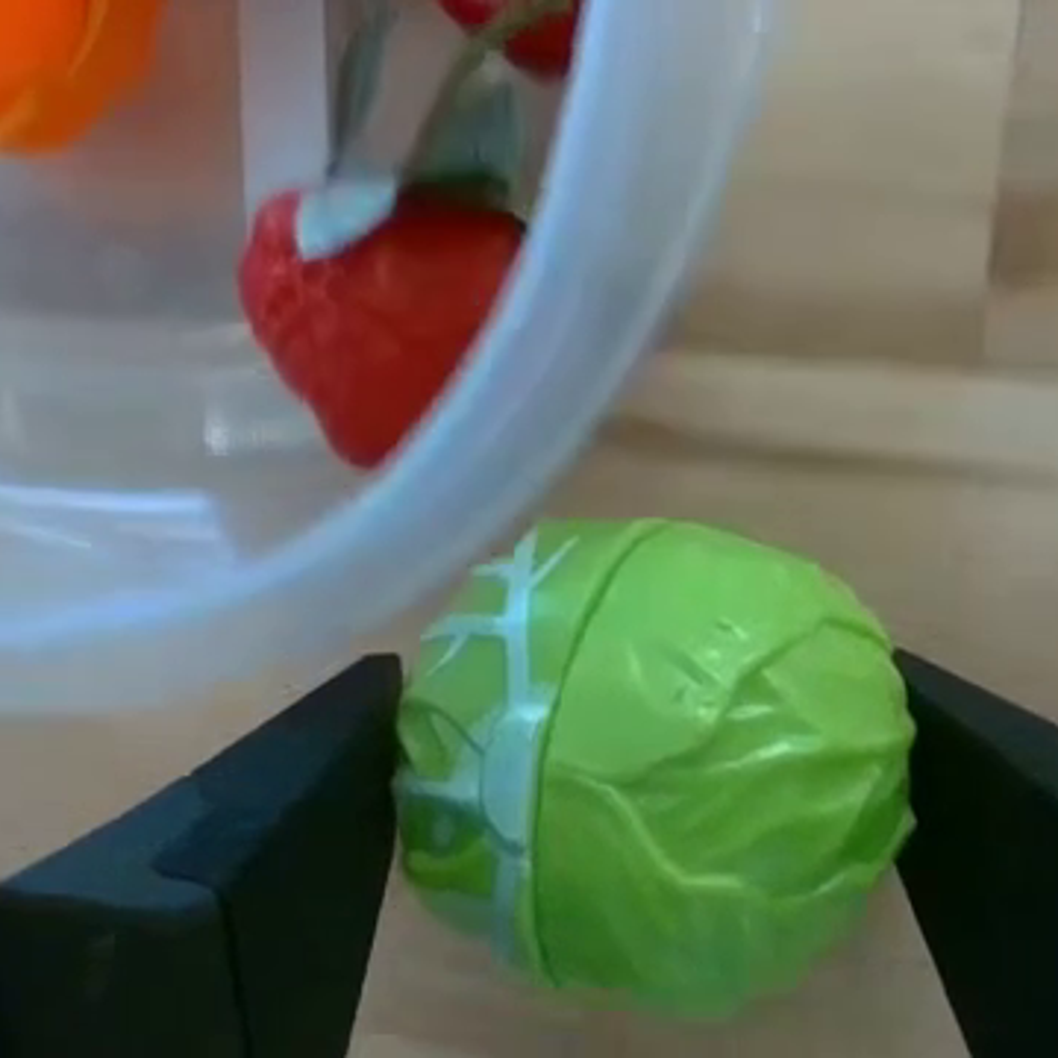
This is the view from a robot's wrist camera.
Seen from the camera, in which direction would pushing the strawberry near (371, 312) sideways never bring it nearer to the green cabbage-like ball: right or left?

left

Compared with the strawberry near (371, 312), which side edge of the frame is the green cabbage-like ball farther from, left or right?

left

